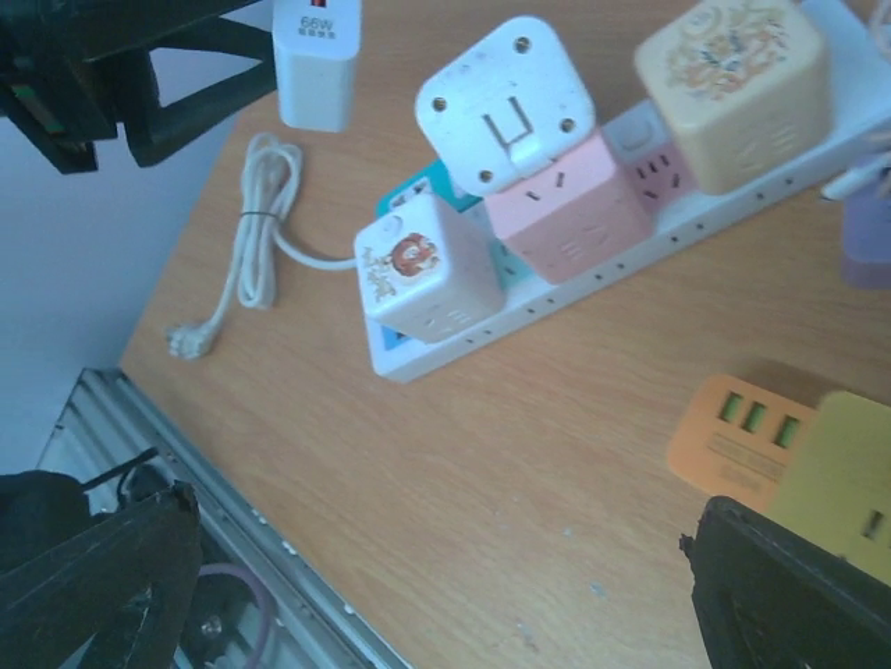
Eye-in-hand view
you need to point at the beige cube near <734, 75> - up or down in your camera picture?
In the picture, up.
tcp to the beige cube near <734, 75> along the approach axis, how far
Looks like 15.5 cm.
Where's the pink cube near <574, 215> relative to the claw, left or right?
Right, judging by the image.
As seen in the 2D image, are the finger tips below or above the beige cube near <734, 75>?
In the 2D image, the finger tips are below the beige cube near <734, 75>.
